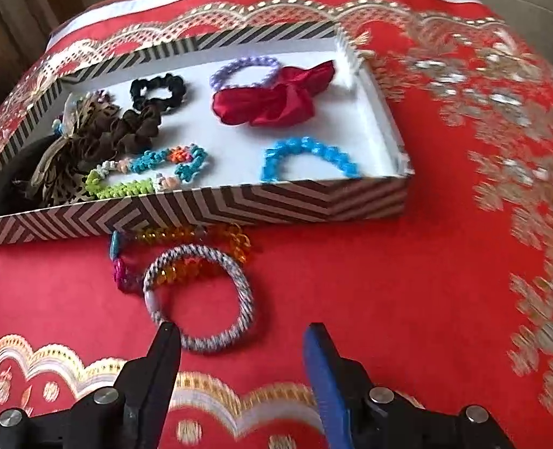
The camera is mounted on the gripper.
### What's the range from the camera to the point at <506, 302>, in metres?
0.15 m.

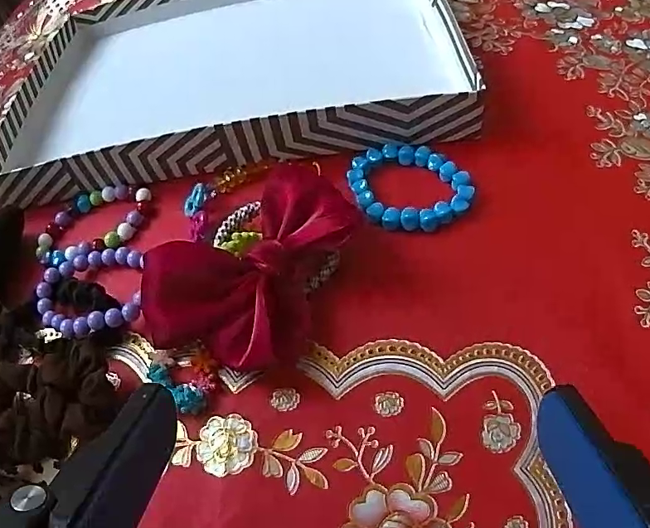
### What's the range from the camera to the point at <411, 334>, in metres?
0.22 m.

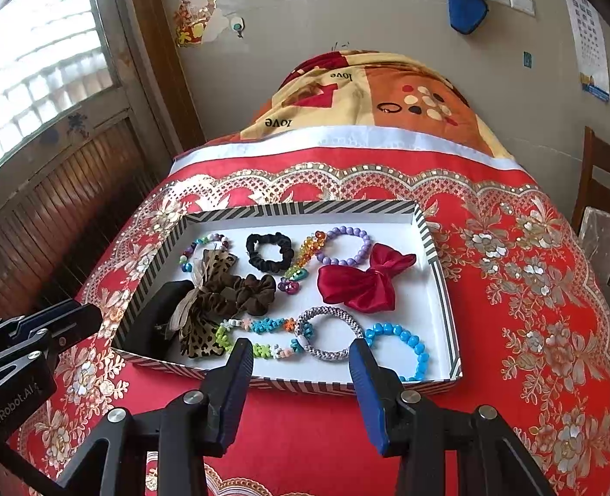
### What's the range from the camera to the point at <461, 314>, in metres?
0.23 m.

